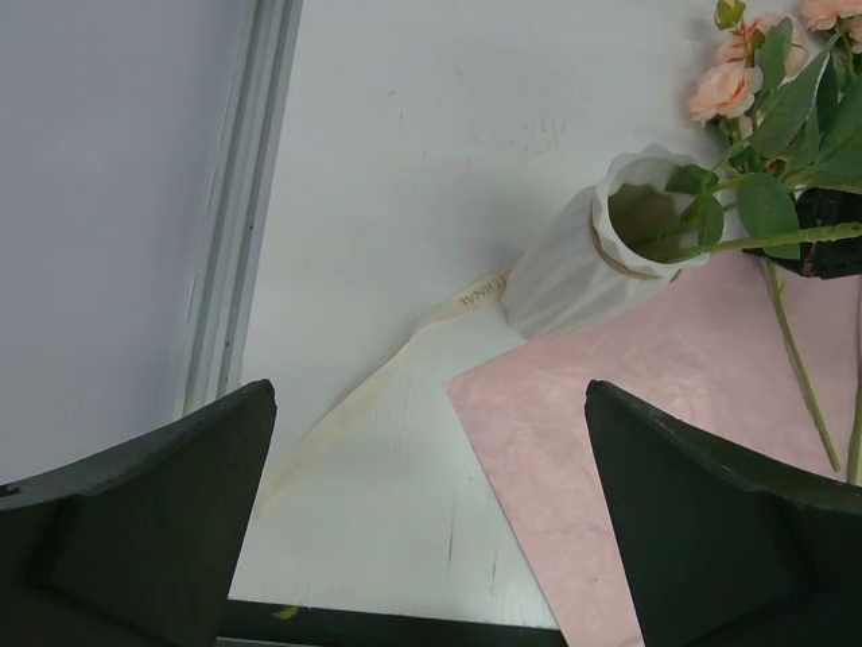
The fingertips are thirteen inches off the table.
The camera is nineteen inches above the table.
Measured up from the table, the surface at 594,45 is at zero inches.
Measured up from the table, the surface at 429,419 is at zero inches.
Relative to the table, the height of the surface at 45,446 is five inches.
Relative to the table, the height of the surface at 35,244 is seven inches.
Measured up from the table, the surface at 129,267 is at two inches.
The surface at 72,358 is four inches above the table.
